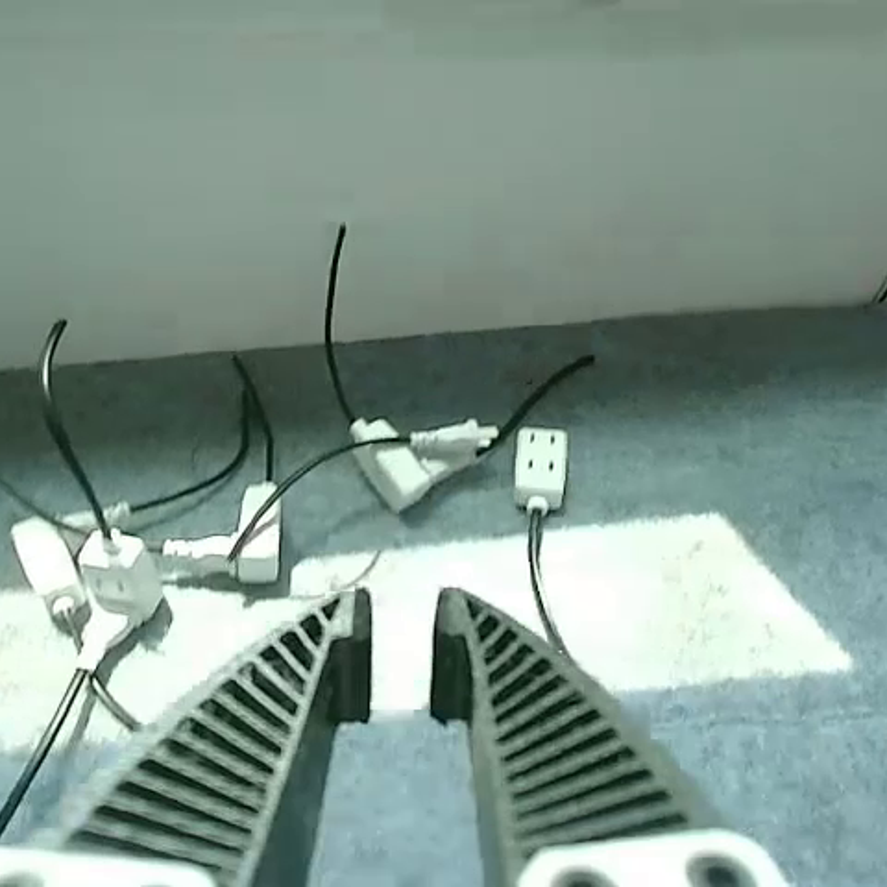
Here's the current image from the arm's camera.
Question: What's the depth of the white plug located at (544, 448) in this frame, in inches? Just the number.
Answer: 19.5

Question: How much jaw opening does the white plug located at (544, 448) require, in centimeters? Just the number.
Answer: 3.0

